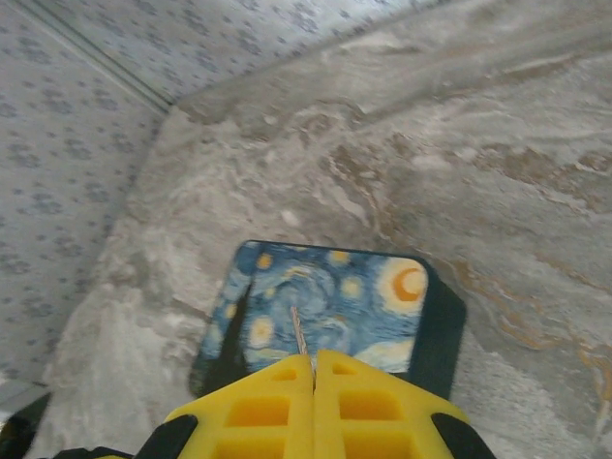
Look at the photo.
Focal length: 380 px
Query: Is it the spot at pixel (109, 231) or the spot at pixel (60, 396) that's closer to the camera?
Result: spot at pixel (60, 396)
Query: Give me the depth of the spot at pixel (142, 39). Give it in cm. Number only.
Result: 67.0
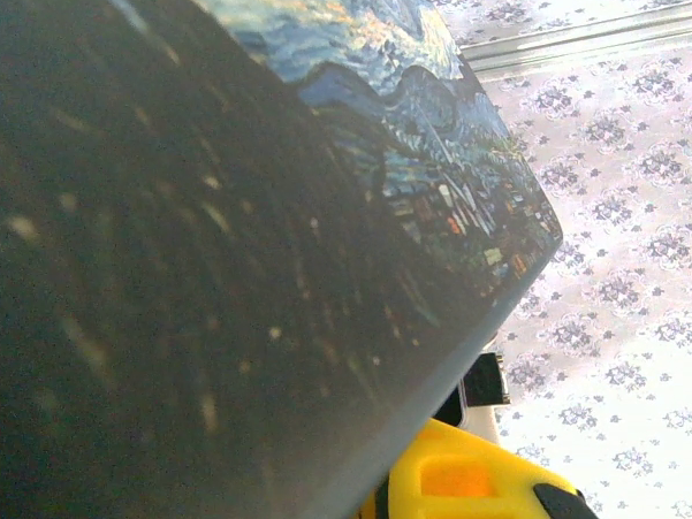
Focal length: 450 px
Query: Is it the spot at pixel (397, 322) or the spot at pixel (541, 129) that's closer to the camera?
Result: spot at pixel (397, 322)
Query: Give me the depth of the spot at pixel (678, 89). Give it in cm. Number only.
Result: 61.4
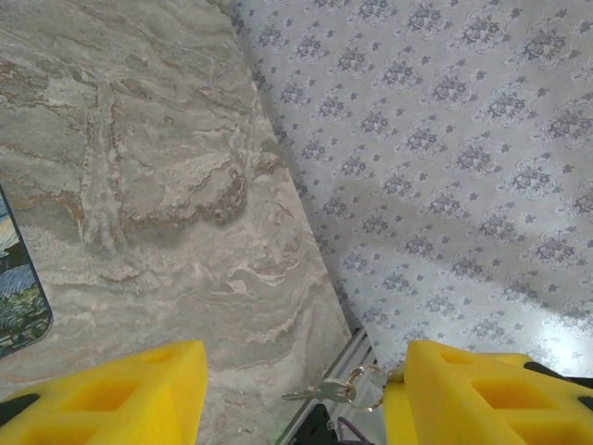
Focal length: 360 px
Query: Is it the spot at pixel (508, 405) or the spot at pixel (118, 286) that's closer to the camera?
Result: spot at pixel (508, 405)
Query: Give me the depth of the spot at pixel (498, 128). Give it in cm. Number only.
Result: 55.1
